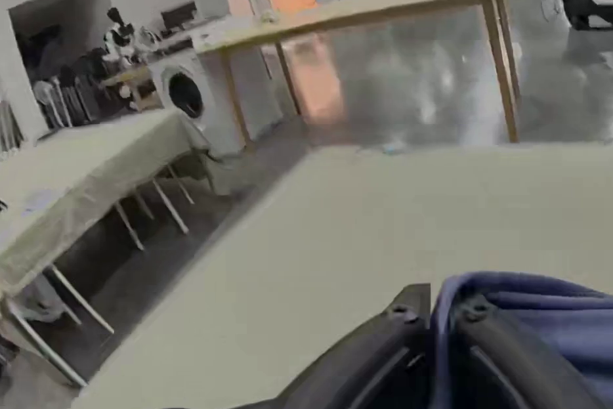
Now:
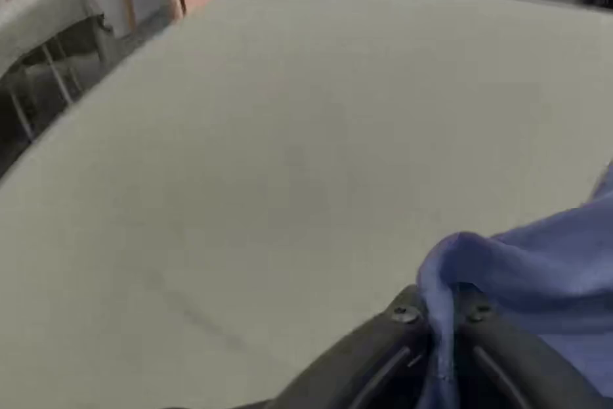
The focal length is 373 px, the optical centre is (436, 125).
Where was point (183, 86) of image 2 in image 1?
[264, 315]
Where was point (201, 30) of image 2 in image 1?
[291, 217]
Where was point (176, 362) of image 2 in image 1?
out of view
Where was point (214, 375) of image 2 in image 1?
out of view
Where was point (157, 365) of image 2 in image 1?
out of view
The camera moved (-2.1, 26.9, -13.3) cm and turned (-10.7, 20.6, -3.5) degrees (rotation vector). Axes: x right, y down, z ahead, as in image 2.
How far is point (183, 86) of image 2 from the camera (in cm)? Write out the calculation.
Same point in image 1: (264, 315)
Lens distortion: too large to triangulate
Depth by eye ≈ 56.9 cm
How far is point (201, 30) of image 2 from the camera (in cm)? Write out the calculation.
Same point in image 1: (291, 217)
Lens distortion: too large to triangulate
Depth by eye ≈ 76.0 cm
